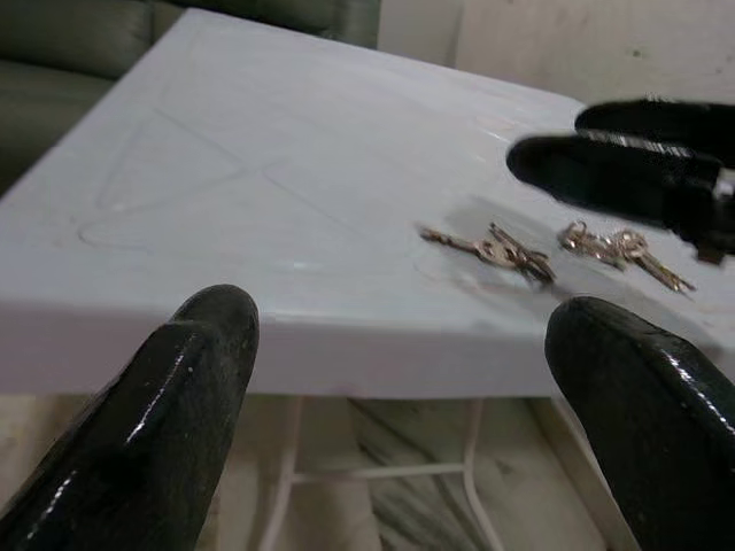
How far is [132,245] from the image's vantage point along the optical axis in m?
0.184

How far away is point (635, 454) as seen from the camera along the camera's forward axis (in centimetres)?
7.2

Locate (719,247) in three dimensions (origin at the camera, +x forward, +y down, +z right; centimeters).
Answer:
(15.9, -1.0, 12.2)

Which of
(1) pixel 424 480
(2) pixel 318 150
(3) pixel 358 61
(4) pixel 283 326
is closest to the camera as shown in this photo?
(4) pixel 283 326

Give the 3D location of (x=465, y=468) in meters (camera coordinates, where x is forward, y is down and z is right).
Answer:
(0.820, 0.345, 0.169)

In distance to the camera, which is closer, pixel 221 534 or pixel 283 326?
pixel 283 326

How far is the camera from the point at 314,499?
33.14 inches

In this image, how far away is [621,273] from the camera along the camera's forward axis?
0.919ft

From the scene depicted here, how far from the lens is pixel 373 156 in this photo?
350mm

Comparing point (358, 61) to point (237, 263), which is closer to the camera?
point (237, 263)

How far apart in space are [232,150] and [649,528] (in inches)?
11.21

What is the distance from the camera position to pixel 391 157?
1.176ft

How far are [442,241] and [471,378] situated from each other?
0.269ft

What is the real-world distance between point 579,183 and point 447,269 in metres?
0.076

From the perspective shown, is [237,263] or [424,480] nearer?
[237,263]

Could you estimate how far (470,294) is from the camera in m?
0.218

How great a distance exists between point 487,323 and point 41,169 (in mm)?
219

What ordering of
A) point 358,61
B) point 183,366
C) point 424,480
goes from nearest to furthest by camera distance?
point 183,366, point 358,61, point 424,480

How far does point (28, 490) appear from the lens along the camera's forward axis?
52 millimetres

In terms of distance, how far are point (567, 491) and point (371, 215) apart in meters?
0.964

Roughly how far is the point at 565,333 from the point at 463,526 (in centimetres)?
91.1

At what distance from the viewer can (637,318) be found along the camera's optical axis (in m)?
0.084

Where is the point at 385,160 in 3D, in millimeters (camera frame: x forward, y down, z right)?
(352, -89, 11)
